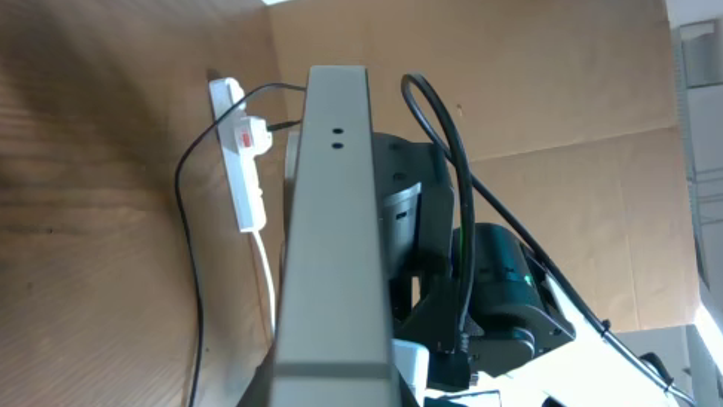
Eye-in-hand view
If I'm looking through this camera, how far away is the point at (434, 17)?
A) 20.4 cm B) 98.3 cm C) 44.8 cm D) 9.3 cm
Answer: B)
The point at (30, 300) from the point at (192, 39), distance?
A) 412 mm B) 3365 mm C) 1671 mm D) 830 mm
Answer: A)
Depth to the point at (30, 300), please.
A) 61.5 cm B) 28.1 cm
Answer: B)
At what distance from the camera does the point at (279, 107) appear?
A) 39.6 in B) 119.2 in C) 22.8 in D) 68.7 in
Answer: A)
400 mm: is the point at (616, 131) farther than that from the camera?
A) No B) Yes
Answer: B)
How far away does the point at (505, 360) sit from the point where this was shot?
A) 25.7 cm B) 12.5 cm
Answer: A)
